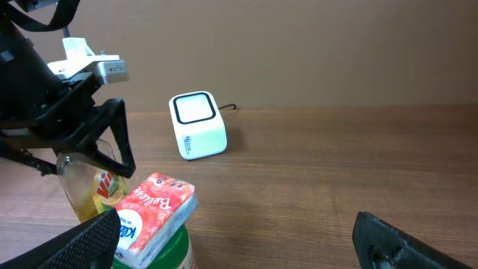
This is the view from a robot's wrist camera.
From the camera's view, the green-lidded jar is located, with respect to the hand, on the left.
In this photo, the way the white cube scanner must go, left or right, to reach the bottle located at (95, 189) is left.
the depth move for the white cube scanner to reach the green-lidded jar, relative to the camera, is closer
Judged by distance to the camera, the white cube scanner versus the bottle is farther.
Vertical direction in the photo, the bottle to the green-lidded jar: down.
